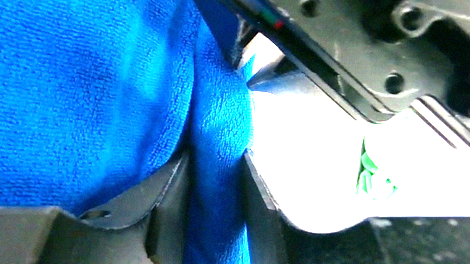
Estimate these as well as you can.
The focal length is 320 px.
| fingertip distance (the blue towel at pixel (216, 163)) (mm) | 15 |
